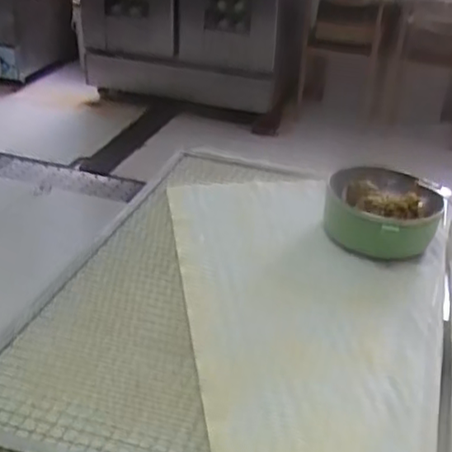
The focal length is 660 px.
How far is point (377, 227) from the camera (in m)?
0.79
